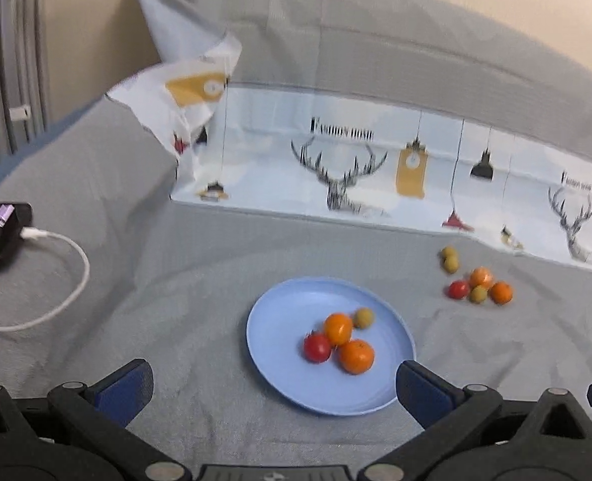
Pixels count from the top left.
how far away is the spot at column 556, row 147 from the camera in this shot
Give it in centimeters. Roughly 69.7 cm
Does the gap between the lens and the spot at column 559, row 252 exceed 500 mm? Yes
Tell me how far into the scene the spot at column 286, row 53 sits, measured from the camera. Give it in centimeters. Roughly 63.4 cm
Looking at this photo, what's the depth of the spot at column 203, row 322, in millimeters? Roughly 413 mm
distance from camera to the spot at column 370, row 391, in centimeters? Roughly 37.3 cm
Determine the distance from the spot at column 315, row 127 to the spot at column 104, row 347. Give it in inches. Roughly 21.2 in
